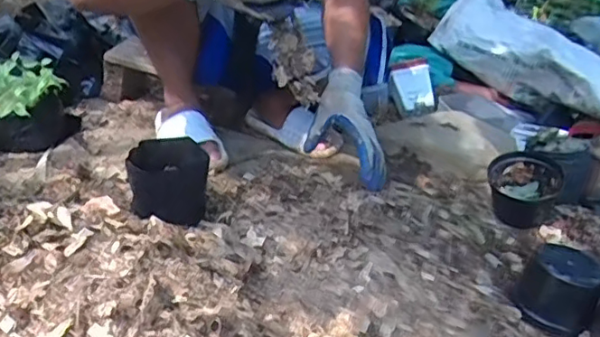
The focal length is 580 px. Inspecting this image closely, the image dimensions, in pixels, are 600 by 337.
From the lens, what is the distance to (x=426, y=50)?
169.3cm

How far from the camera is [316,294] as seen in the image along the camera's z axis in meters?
0.86

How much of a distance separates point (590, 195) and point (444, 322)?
1.735 feet

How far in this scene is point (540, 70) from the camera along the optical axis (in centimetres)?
157.0

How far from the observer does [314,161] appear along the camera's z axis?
1344 millimetres

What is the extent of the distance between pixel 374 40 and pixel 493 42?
0.63 m

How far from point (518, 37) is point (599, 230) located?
2.132 feet

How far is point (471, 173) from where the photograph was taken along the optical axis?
130.4 cm

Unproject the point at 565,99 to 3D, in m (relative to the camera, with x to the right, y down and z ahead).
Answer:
(0.719, -0.186, 1.571)

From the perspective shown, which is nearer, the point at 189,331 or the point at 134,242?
the point at 189,331

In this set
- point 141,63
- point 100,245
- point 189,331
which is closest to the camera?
point 189,331

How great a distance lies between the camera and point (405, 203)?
1.21m

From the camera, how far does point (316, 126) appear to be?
2.928ft

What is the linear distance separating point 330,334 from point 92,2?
2.041 ft

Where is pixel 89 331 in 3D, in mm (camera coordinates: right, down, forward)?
(-214, 165, 588)

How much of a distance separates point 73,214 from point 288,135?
767mm

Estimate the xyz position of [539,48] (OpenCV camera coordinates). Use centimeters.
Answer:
(63.0, -31.7, 152.7)

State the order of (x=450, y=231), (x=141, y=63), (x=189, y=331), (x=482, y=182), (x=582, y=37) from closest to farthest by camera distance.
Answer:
(x=189, y=331)
(x=450, y=231)
(x=482, y=182)
(x=141, y=63)
(x=582, y=37)

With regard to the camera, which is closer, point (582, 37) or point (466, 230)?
point (466, 230)

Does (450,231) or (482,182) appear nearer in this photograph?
(450,231)

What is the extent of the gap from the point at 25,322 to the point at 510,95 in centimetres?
153.3

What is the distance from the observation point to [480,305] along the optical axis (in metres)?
0.95

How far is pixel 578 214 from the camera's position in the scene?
46.51 inches
